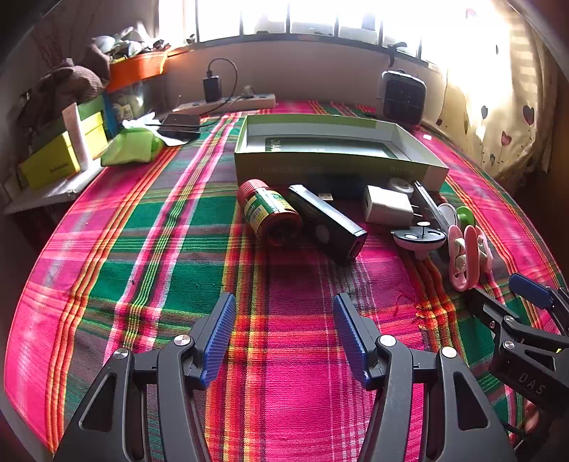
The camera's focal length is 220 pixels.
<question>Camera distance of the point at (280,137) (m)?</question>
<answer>The distance between the lens and the point at (280,137) is 0.295 m.</answer>
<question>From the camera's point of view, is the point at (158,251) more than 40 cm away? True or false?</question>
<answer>false</answer>
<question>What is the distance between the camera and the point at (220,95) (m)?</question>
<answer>The camera is separated from the point at (220,95) by 0.438 m.</answer>
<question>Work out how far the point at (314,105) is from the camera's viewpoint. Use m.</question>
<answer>The point at (314,105) appears at a camera distance of 0.486 m.</answer>
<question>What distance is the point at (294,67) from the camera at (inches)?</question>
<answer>Looking through the camera, the point at (294,67) is about 19.2 in away.</answer>
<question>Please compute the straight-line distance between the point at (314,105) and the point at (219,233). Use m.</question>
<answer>Taking depth into account, the point at (314,105) and the point at (219,233) are 0.490 m apart.</answer>
